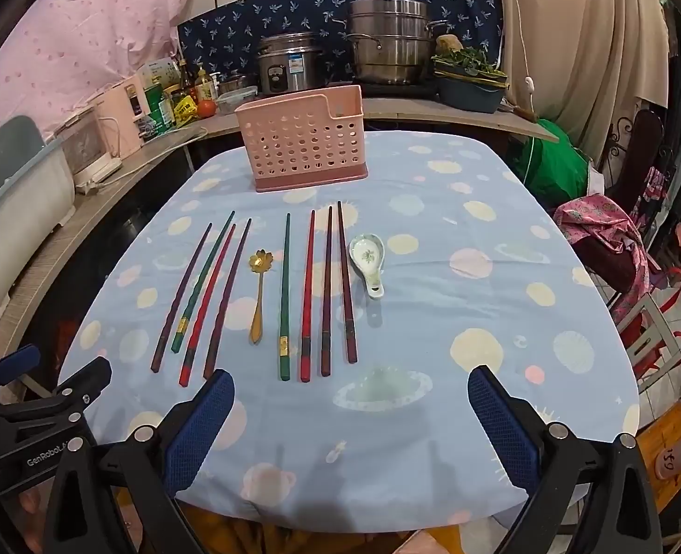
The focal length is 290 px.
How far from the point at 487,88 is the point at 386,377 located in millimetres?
837

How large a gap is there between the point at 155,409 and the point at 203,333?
9.4 centimetres

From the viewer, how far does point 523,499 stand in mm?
129

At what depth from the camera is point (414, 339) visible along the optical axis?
23.7cm

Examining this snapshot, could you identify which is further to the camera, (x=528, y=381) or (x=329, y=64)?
(x=329, y=64)

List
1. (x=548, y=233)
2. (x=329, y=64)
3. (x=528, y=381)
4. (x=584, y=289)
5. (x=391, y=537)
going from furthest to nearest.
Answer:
(x=329, y=64) → (x=548, y=233) → (x=584, y=289) → (x=528, y=381) → (x=391, y=537)

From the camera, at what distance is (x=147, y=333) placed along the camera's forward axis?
26.8 cm

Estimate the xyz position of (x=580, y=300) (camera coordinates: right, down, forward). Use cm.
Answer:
(26.5, 2.2, 23.7)

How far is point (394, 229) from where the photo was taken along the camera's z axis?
34.2cm

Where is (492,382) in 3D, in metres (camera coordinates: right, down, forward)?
(0.055, 0.038, 0.089)

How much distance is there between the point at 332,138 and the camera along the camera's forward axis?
394 mm

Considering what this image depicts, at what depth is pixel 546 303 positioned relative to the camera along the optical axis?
0.24 meters

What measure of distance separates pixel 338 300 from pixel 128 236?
2.205 ft

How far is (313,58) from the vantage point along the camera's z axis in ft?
2.69

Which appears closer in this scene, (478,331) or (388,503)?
(388,503)

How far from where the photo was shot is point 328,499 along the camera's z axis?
152 mm

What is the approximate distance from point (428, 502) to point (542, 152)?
1031mm

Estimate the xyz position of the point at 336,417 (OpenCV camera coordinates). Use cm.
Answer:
(-0.4, 10.4, 19.6)

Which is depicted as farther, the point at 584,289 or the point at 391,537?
the point at 584,289

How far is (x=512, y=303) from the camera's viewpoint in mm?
248

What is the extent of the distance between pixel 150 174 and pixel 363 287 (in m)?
0.76

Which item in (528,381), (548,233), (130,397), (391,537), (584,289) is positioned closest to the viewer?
(391,537)

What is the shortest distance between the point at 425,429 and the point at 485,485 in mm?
65
